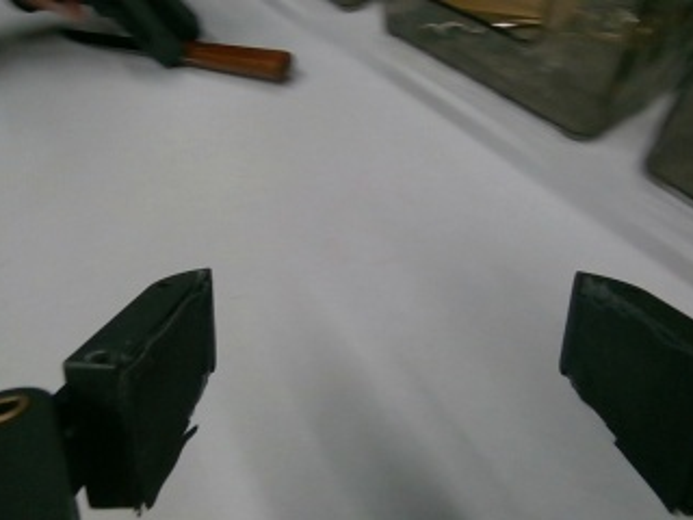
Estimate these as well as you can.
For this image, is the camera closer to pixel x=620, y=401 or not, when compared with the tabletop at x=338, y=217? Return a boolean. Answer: true
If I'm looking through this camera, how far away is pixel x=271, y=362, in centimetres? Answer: 15.9 cm
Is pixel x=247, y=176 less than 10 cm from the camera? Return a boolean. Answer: false
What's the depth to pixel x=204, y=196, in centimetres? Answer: 21.4 cm
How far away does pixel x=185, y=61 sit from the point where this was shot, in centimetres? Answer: 28.4 cm
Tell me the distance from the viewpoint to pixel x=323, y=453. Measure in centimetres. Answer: 13.9 cm
